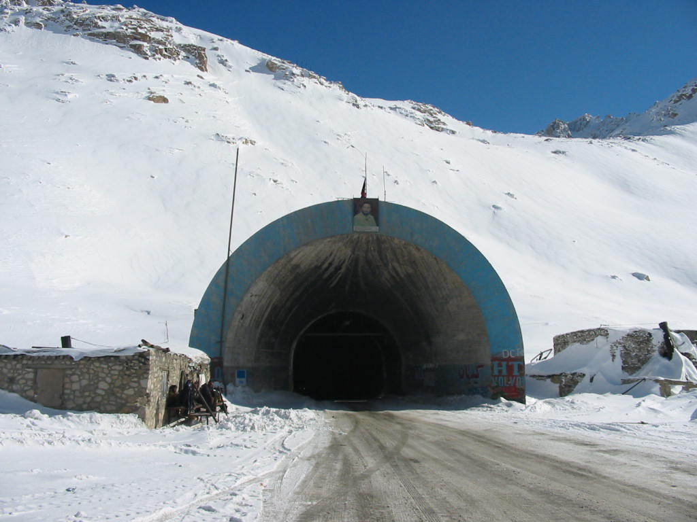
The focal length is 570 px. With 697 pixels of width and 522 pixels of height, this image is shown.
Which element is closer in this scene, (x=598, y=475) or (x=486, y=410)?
(x=598, y=475)

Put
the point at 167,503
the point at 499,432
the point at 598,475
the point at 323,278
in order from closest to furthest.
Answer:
the point at 167,503
the point at 598,475
the point at 499,432
the point at 323,278

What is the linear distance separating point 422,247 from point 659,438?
953 centimetres

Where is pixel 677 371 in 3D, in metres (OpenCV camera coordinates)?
(10.34, 3.48, 18.06)

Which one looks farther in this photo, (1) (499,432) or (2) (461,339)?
(2) (461,339)

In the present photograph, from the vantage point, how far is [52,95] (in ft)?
242

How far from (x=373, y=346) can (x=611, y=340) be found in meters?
12.3

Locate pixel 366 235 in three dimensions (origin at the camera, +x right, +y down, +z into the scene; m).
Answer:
(0.60, -0.84, 19.00)

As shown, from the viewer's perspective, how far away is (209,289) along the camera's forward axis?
18453 mm

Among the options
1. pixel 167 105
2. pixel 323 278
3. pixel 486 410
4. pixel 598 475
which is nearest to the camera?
pixel 598 475

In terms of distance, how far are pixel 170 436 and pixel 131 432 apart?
720mm

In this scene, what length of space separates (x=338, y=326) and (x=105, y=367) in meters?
16.6

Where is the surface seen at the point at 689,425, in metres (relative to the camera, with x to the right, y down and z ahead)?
(7.26, 3.52, 12.24)

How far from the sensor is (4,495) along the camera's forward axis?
18.5ft

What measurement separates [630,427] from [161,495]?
9957 millimetres

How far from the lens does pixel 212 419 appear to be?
1420 cm

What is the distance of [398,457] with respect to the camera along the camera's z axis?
9102 millimetres

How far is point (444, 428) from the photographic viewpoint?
13.0 m

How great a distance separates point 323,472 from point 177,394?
6.63m

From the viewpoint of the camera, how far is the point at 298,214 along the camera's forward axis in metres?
18.5

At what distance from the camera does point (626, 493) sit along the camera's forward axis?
6.31 m

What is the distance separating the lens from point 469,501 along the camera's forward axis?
614 centimetres
